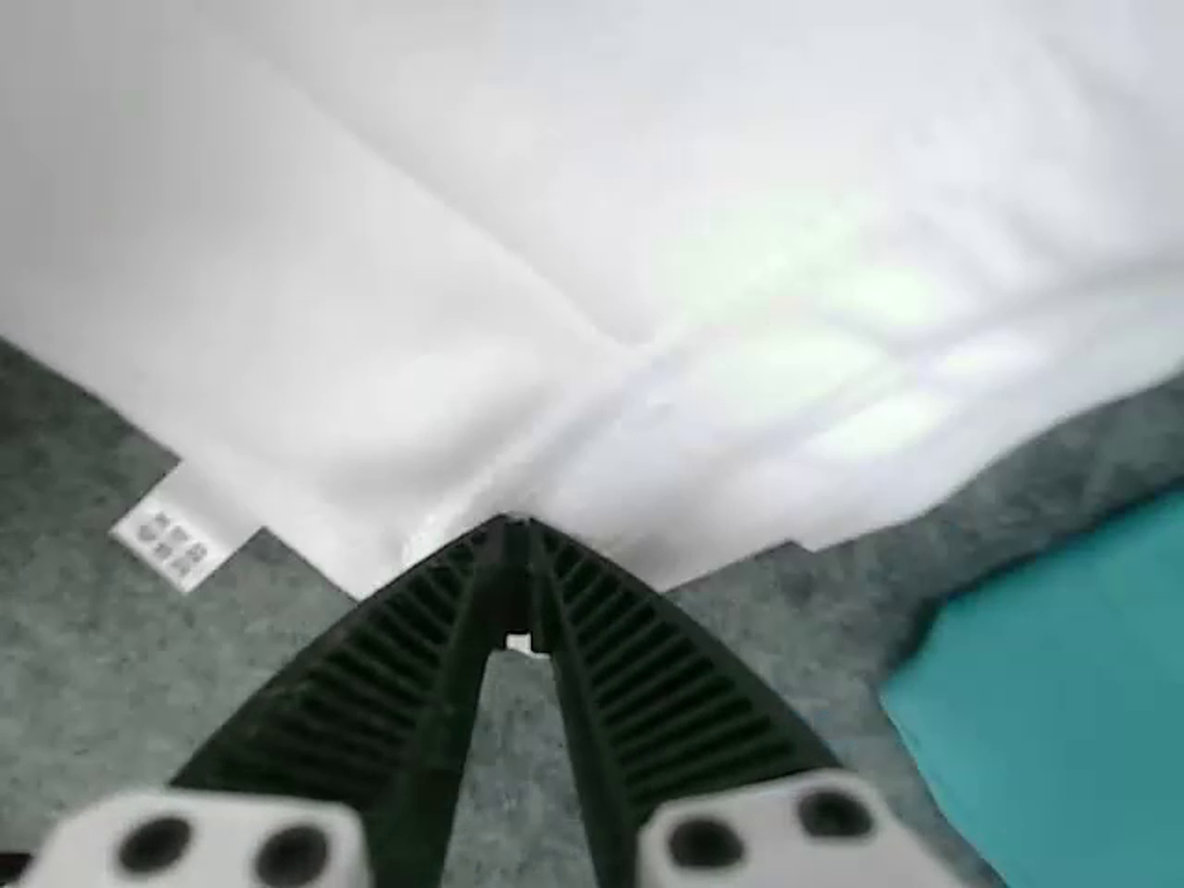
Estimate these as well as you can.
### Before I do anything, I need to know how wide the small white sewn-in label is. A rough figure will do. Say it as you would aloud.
Two centimetres

